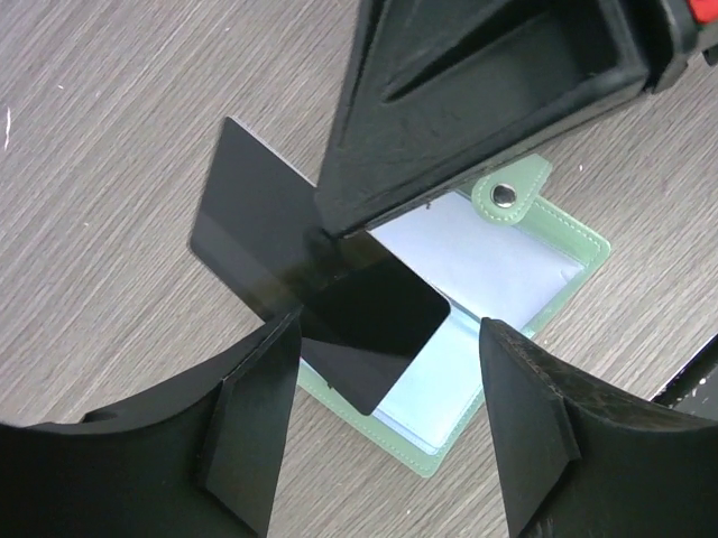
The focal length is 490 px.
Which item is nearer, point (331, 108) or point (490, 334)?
point (490, 334)

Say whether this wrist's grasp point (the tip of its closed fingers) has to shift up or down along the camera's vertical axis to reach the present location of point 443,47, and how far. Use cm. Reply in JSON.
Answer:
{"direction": "up", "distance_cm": 6.3}

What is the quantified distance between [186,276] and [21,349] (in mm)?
112

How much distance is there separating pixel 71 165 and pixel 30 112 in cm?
4.3

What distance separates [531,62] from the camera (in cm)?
8.9

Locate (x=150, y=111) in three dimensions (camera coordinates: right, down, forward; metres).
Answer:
(-0.121, -0.092, 0.293)

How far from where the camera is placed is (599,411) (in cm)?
7.3

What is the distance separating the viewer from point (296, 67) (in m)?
0.28

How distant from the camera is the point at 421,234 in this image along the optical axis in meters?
0.25

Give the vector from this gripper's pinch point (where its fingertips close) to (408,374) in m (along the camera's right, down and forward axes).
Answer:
(0.017, 0.035, 0.097)

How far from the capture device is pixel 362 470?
25.9 cm

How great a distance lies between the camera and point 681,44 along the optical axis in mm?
65

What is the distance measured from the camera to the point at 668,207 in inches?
9.29

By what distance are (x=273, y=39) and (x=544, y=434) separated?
0.875ft

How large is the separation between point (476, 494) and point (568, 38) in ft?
0.75

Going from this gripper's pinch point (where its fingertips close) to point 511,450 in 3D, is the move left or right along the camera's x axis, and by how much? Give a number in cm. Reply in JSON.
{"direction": "right", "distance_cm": 2.6}

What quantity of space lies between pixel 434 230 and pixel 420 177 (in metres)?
0.14

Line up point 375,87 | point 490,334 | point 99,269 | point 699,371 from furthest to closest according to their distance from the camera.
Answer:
point 99,269, point 699,371, point 490,334, point 375,87

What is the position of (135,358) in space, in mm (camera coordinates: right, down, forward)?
(-127, 51, 287)

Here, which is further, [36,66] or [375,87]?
[36,66]

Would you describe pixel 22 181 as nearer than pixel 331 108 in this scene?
No

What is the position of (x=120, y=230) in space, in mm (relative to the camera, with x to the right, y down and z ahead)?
(-138, -22, 293)

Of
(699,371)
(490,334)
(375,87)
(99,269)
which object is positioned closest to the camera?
(375,87)

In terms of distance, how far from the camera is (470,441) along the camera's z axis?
249 millimetres

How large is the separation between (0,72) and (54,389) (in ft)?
0.64

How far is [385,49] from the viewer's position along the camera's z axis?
10.5 cm

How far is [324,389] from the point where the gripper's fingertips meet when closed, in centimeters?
12.2
